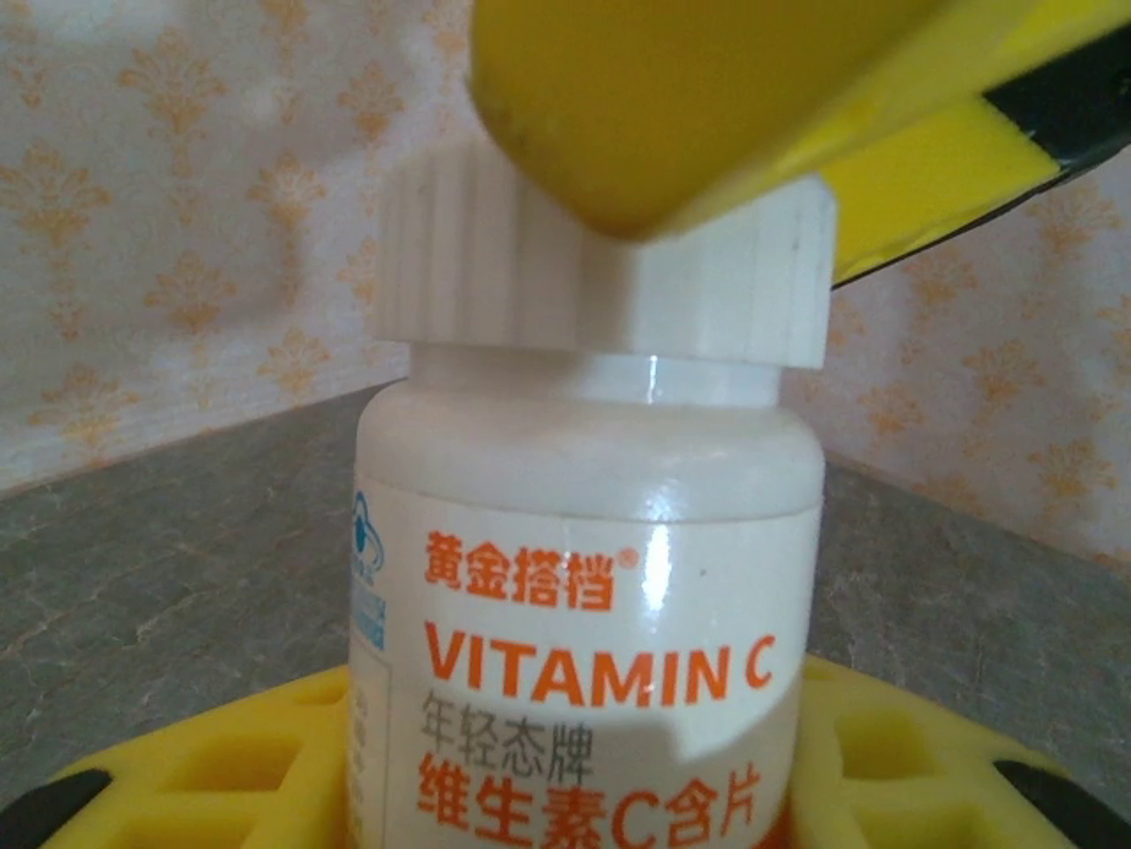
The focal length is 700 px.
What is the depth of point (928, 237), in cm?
9.2
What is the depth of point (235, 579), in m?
0.355
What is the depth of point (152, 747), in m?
0.064
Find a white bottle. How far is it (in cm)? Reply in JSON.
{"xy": [587, 504], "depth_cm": 4.8}
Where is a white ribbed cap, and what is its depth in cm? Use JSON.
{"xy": [488, 264], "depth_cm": 5.0}
